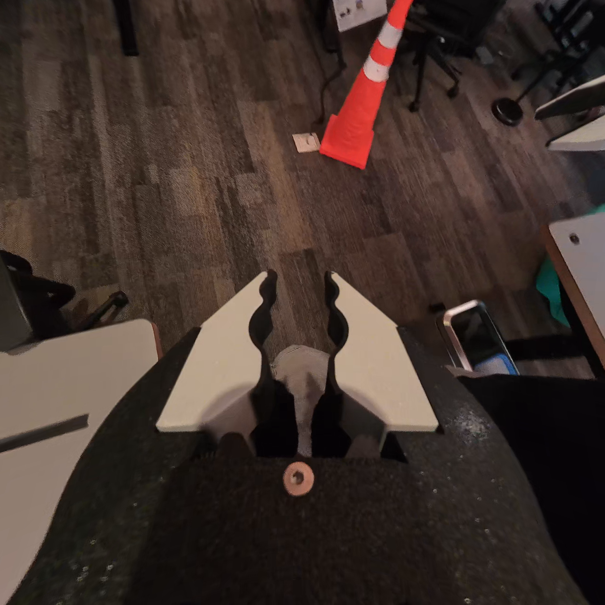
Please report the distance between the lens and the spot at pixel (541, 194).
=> 176.5 centimeters
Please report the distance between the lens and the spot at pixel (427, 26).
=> 144.6 centimeters
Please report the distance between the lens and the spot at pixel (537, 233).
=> 166.9 centimeters
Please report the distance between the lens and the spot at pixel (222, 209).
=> 134.6 centimeters
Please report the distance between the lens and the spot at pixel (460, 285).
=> 147.2 centimeters
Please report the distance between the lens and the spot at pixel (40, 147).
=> 126.7 centimeters
